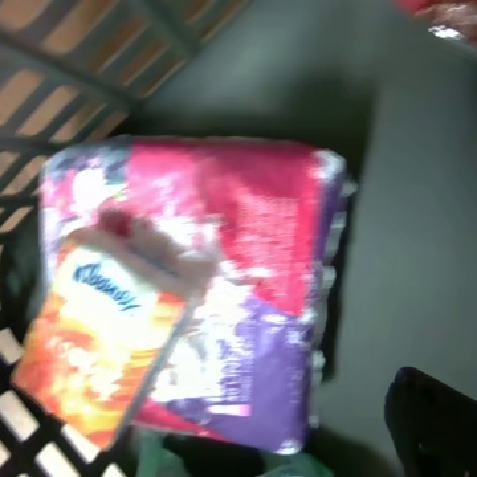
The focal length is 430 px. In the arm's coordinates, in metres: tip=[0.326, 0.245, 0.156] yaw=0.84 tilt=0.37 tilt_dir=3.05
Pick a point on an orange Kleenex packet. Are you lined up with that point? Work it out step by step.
Orange Kleenex packet: pixel (102, 337)
Spot straight below the gripper: (220, 291)
Gap right in the image ≈ -0.042 m
Gap up in the image ≈ -0.015 m
Image right, in the arm's axes = (cos(yaw), sin(yaw)) = (cos(0.84), sin(0.84)) = (0.667, 0.745)
Image up, in the arm's axes = (-sin(yaw), cos(yaw)) = (-0.745, 0.667)
Move = gap right × image right + gap up × image up = -0.042 × (0.667, 0.745) + (-0.015) × (-0.745, 0.667) = (-0.017, -0.041) m
Goal = tip + move = (0.326, 0.245) + (-0.017, -0.041) = (0.309, 0.204) m
Distance to move = √((-0.017)² + (-0.041)²) = 0.044 m
Lined up (within 0.02 m)? 0.044 ≥ 0.02, so no
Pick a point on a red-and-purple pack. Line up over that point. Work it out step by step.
Red-and-purple pack: pixel (253, 252)
Spot straight below the gripper: (220, 291)
Gap right in the image ≈ 0.012 m
Gap up in the image ≈ 0.016 m
Image right, in the arm's axes = (cos(yaw), sin(yaw)) = (cos(0.84), sin(0.84)) = (0.667, 0.745)
Image up, in the arm's axes = (-sin(yaw), cos(yaw)) = (-0.745, 0.667)
Move = gap right × image right + gap up × image up = 0.012 × (0.667, 0.745) + 0.016 × (-0.745, 0.667) = (-0.004, 0.020) m
Goal = tip + move = (0.326, 0.245) + (-0.004, 0.020) = (0.322, 0.265) m
Distance to move = √((-0.004)² + 0.020²) = 0.02040 m
Lined up already (within 0.02 m)? 0.02040 ≥ 0.02, so no
